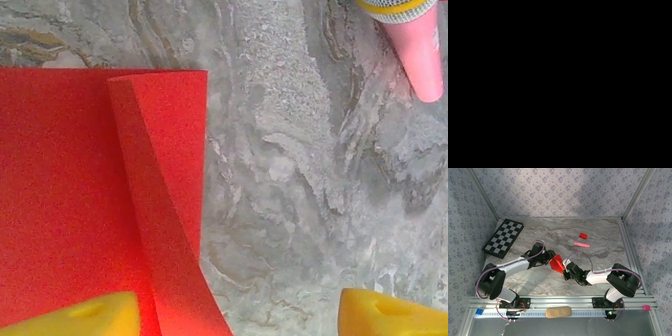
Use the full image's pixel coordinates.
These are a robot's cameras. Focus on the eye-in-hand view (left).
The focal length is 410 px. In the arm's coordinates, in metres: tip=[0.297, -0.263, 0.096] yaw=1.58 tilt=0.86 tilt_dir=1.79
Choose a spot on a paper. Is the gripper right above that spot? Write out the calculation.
Paper: pixel (38, 200)
Spot straight below the gripper: (71, 217)
Offset right in the picture: about -0.010 m
Offset up in the picture: about 0.009 m
Picture right, in the arm's axes = (cos(yaw), sin(yaw)) = (cos(1.58), sin(1.58)) = (-0.009, 1.000)
Picture up, in the arm's axes = (-sin(yaw), cos(yaw)) = (-1.000, -0.009)
Move = offset right * picture right + offset up * picture up = -0.010 * (-0.009, 1.000) + 0.009 * (-1.000, -0.009) = (-0.009, -0.010) m
Target = tip + move = (0.297, -0.263) + (-0.009, -0.010) = (0.288, -0.273) m
Distance to move = sqrt((-0.009)^2 + (-0.010)^2) = 0.013 m
Lined up (within 0.02 m)? 0.013 < 0.02, so yes
